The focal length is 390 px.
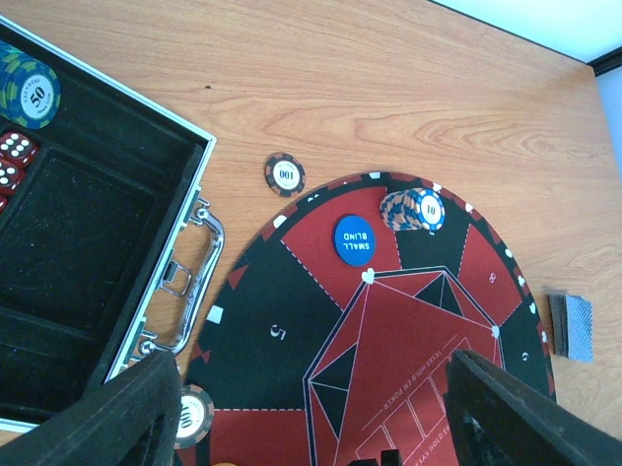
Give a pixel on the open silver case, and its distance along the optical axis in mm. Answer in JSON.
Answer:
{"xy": [93, 251], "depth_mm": 246}

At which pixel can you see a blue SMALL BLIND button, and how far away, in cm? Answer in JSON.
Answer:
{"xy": [355, 239], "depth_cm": 36.8}

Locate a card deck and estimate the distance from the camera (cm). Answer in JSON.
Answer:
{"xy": [571, 326], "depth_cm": 52.0}

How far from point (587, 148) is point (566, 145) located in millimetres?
81

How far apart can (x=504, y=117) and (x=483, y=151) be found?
0.092m

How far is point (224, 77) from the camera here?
0.330m

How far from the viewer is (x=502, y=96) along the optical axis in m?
0.579

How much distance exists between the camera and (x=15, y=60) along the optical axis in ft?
0.699

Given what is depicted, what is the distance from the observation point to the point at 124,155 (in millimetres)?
263

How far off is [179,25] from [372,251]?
26.2cm

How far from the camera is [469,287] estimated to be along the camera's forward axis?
1.485ft

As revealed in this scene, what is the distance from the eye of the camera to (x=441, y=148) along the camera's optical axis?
0.475 metres

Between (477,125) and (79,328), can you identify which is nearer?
(79,328)

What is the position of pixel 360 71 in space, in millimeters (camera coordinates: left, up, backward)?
(-54, 177, -422)

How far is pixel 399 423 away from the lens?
36.1cm

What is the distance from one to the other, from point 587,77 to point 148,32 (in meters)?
0.852

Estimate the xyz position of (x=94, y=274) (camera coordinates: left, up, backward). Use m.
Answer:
(0.139, -0.027, -0.244)

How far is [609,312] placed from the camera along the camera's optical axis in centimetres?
64.1

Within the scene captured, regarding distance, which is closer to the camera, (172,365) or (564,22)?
(172,365)
